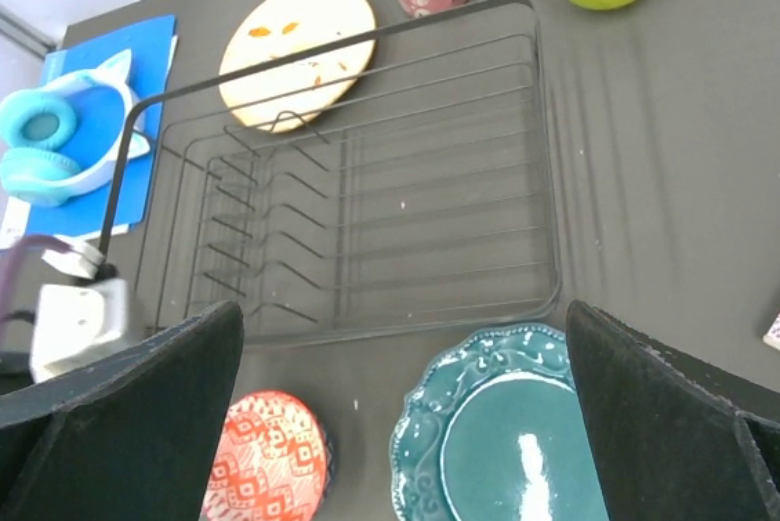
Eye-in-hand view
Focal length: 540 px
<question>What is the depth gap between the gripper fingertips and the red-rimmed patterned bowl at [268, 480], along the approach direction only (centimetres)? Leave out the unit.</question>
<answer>5.8</answer>
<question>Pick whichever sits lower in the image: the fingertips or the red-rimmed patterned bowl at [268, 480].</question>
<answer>the red-rimmed patterned bowl at [268, 480]</answer>
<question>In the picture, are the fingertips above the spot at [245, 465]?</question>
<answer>yes</answer>
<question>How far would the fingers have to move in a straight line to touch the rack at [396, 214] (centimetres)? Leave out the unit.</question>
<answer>36.9</answer>
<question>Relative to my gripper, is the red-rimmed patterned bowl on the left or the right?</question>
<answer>left</answer>
